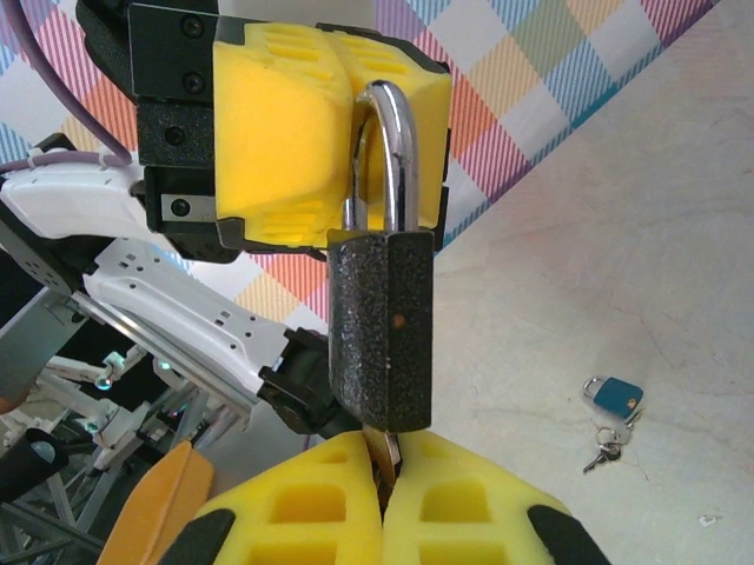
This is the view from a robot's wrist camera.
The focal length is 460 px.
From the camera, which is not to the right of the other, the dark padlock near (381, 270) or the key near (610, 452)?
the dark padlock
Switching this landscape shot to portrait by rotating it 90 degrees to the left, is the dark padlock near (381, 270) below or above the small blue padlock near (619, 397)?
below
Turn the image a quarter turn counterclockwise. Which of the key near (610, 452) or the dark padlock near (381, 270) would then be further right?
the key
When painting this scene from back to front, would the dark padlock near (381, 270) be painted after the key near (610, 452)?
yes
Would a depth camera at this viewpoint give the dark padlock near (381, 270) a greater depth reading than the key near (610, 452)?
no
